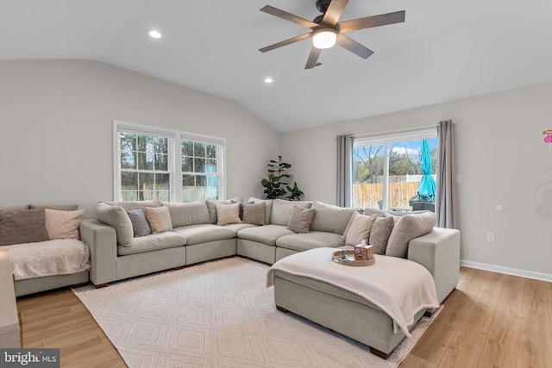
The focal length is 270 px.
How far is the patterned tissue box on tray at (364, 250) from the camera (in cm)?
228.3
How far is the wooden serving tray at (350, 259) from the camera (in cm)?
232.5
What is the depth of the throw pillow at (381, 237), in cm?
279.7
